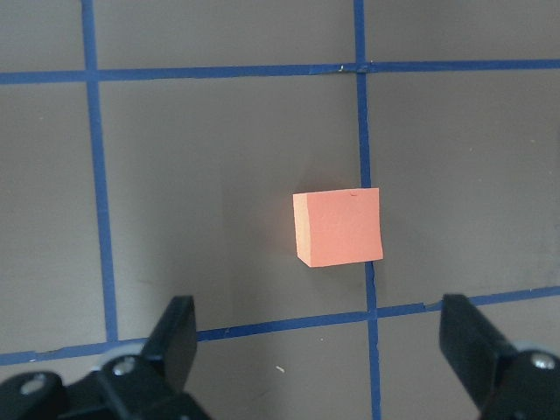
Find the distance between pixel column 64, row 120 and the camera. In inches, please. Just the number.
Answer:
13.9
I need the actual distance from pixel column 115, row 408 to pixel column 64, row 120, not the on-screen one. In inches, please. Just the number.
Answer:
13.0
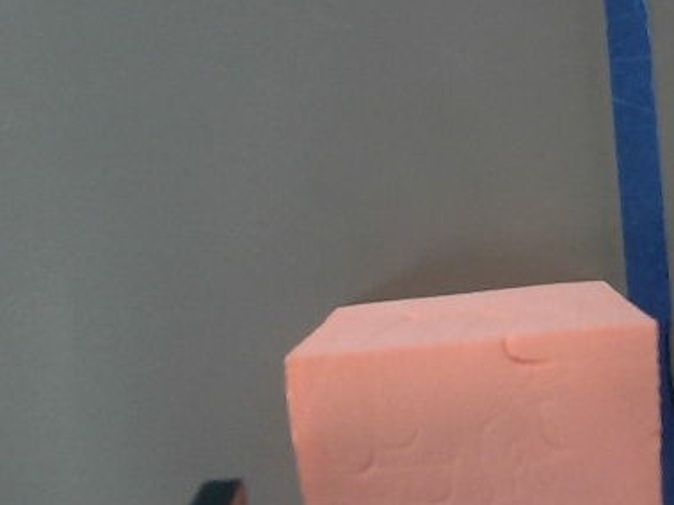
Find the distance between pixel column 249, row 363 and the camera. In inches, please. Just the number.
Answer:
7.9
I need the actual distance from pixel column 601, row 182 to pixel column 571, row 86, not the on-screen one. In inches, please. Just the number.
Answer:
0.9
